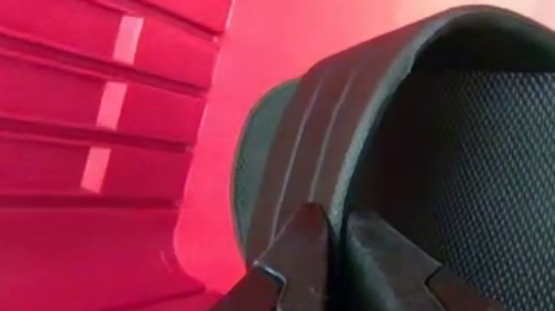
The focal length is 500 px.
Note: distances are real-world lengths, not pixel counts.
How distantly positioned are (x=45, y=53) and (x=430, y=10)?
0.540ft

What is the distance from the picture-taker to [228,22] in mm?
273

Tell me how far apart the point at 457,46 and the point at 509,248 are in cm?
5.7

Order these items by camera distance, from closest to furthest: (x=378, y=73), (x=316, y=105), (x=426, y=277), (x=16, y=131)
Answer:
(x=426, y=277), (x=378, y=73), (x=316, y=105), (x=16, y=131)

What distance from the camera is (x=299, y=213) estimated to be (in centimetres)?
9.8

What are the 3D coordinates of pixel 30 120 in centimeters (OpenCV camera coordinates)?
(-10.0, -1.4, 20.2)

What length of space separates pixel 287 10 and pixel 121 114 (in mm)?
99

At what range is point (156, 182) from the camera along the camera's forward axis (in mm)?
264

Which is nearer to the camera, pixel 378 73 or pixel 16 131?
pixel 378 73

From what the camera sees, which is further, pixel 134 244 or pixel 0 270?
pixel 134 244

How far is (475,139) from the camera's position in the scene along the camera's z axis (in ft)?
0.47

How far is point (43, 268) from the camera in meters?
0.22

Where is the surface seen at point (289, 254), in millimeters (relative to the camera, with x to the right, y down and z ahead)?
(2, 15, 78)

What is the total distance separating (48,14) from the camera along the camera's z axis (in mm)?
198

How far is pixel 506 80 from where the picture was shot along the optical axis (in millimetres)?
140

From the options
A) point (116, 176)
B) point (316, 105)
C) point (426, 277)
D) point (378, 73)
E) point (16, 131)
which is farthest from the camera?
point (116, 176)

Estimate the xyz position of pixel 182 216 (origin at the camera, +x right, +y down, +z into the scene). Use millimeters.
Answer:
(-53, 34, 280)

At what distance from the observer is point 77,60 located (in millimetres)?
213

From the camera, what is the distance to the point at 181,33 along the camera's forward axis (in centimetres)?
25.1

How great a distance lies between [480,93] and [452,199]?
32 mm

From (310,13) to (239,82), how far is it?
2.06 inches
